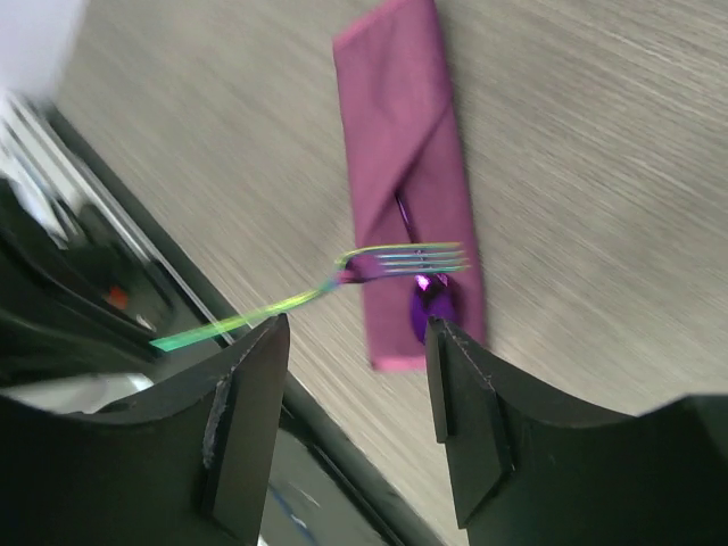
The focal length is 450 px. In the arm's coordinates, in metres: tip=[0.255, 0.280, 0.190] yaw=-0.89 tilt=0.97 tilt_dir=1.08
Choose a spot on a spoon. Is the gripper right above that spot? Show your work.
Spoon: pixel (433, 292)
Going straight down, the gripper lands at: (483, 299)
Offset right in the picture ≈ -0.029 m
Offset up in the picture ≈ 0.004 m
Picture right, in the arm's axes = (cos(yaw), sin(yaw)) = (cos(-0.89), sin(-0.89)) = (0.629, -0.777)
Picture up, in the arm's axes = (-sin(yaw), cos(yaw)) = (0.777, 0.629)
Move = offset right * picture right + offset up * picture up = -0.029 * (0.629, -0.777) + 0.004 * (0.777, 0.629) = (-0.015, 0.025) m
Goal = tip + move = (0.255, 0.280) + (-0.015, 0.025) = (0.240, 0.305) m
Length of the move = sqrt((-0.015)^2 + 0.025^2) = 0.029 m
Lined up (within 0.02 m)? 0.029 >= 0.02, so no
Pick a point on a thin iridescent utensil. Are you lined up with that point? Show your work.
Thin iridescent utensil: pixel (367, 264)
Going straight down, the gripper lands at: (483, 299)
Offset right in the picture ≈ -0.079 m
Offset up in the picture ≈ 0.023 m
Picture right, in the arm's axes = (cos(yaw), sin(yaw)) = (cos(-0.89), sin(-0.89)) = (0.629, -0.777)
Picture up, in the arm's axes = (-sin(yaw), cos(yaw)) = (0.777, 0.629)
Move = offset right * picture right + offset up * picture up = -0.079 * (0.629, -0.777) + 0.023 * (0.777, 0.629) = (-0.032, 0.076) m
Goal = tip + move = (0.255, 0.280) + (-0.032, 0.076) = (0.223, 0.356) m
Length of the move = sqrt((-0.032)^2 + 0.076^2) = 0.082 m
Lined up (within 0.02 m)? 0.082 >= 0.02, so no
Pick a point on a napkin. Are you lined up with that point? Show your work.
Napkin: pixel (395, 88)
Going straight down, the gripper lands at: (483, 299)
Offset right in the picture ≈ -0.053 m
Offset up in the picture ≈ 0.141 m
Picture right, in the arm's axes = (cos(yaw), sin(yaw)) = (cos(-0.89), sin(-0.89)) = (0.629, -0.777)
Picture up, in the arm's axes = (-sin(yaw), cos(yaw)) = (0.777, 0.629)
Move = offset right * picture right + offset up * picture up = -0.053 * (0.629, -0.777) + 0.141 * (0.777, 0.629) = (0.076, 0.130) m
Goal = tip + move = (0.255, 0.280) + (0.076, 0.130) = (0.331, 0.410) m
Length of the move = sqrt(0.076^2 + 0.130^2) = 0.151 m
Lined up (within 0.02 m)? 0.151 >= 0.02, so no
